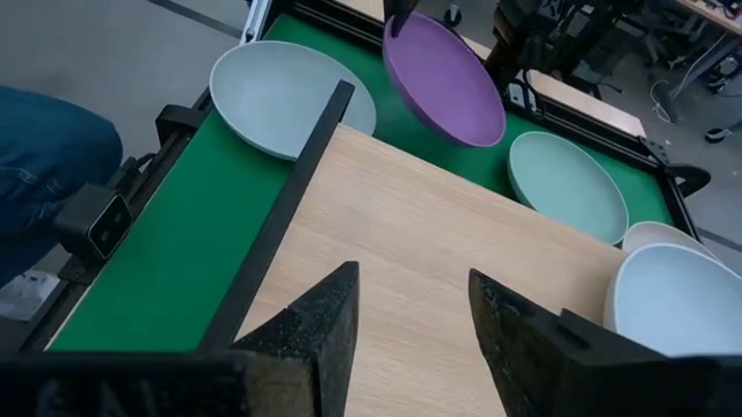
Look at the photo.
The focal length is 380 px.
<question>whats the distance gripper tips -> the purple plate near 444,85
Options: 8.1 inches | 16.8 inches</question>
<answer>16.8 inches</answer>
